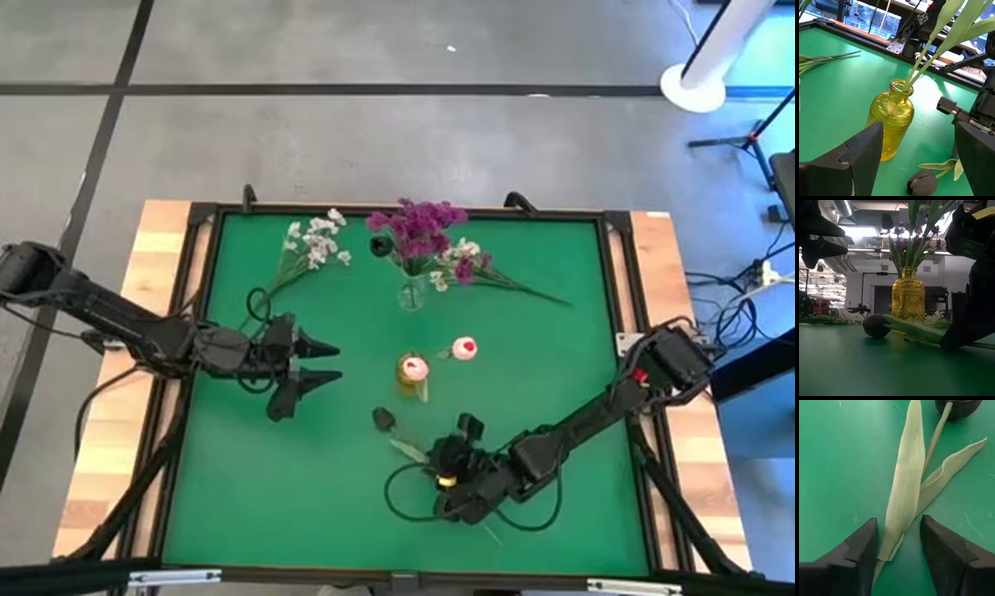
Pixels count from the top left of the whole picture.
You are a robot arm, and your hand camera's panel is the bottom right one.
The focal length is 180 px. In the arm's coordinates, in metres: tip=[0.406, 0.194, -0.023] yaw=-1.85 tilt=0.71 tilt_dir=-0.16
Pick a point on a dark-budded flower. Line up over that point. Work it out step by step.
Dark-budded flower: pixel (905, 491)
Going straight down, the gripper lands at: (900, 528)
Gap right in the picture ≈ 0.003 m
Gap up in the picture ≈ 0.015 m
Picture right, in the arm's axes = (cos(yaw), sin(yaw)) = (cos(-1.85), sin(-1.85)) = (-0.276, -0.961)
Picture up, in the arm's axes = (-sin(yaw), cos(yaw)) = (0.961, -0.276)
Move = gap right × picture right + gap up × picture up = 0.003 × (-0.276, -0.961) + 0.015 × (0.961, -0.276) = (0.014, -0.007) m
Target = tip + move = (0.406, 0.194) + (0.014, -0.007) = (0.420, 0.187) m
Distance to move = √(0.014² + (-0.007)²) = 0.016 m
Lined up to begin with (within 0.02 m)? 0.016 < 0.02, so yes
